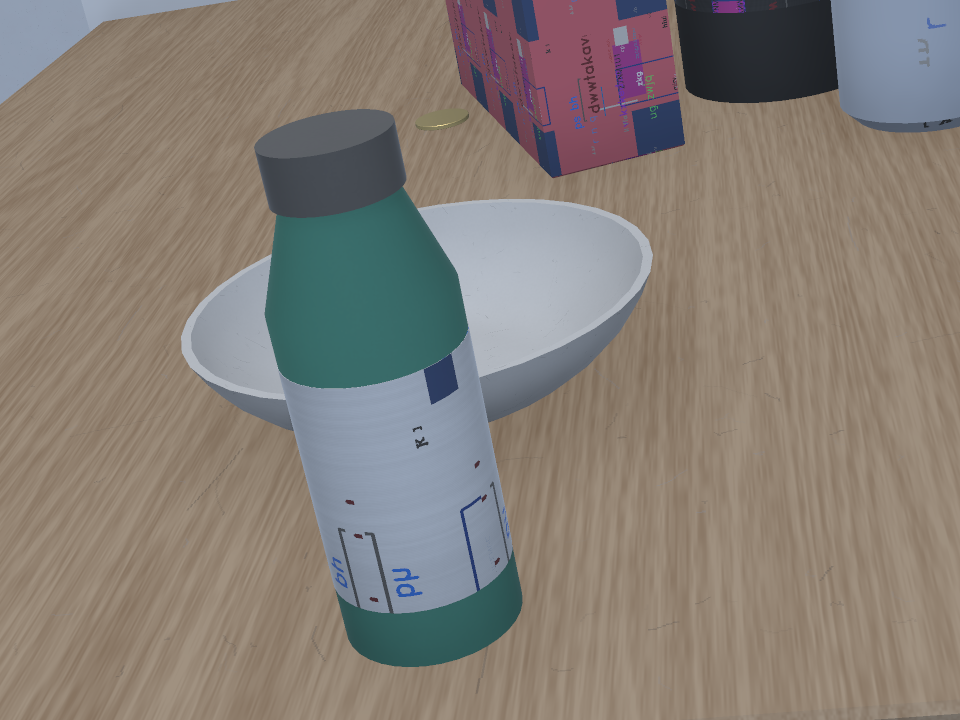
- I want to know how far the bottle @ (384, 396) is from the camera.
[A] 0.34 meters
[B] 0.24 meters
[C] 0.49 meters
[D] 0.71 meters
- [A]
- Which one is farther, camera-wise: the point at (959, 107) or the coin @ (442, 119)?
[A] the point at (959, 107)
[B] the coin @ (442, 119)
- [B]
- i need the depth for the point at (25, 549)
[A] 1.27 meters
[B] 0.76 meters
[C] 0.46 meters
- [C]
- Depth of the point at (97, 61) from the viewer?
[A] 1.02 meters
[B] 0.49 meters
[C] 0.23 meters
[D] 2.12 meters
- [A]
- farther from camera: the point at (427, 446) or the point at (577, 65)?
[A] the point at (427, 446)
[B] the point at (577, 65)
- [B]
